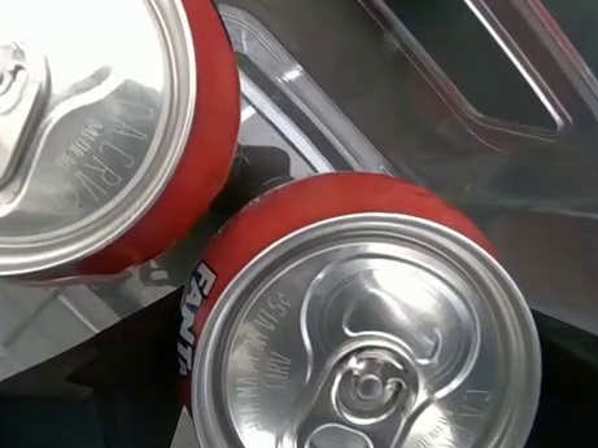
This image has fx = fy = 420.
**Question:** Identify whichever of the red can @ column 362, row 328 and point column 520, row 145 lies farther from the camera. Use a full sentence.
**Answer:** Comparing how far the red can @ column 362, row 328 and point column 520, row 145 are from the camera, the farther is point column 520, row 145.

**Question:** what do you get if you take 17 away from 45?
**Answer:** taking 17 away from 45 leaves 28.

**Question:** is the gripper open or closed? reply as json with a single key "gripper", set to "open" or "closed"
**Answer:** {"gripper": "open"}

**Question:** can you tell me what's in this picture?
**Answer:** two red cans with silver tops seen from above, one with fanta lettering on its side, next to some clear plastic, with dark gripper fingers at the bottom edges.

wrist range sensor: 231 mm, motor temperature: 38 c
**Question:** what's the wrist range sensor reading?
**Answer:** 231 mm

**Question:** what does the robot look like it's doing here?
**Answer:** picking up or placing a can

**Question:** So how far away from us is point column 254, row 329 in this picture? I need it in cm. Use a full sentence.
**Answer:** From the lens, point column 254, row 329 is about 6.4 centimetres away.

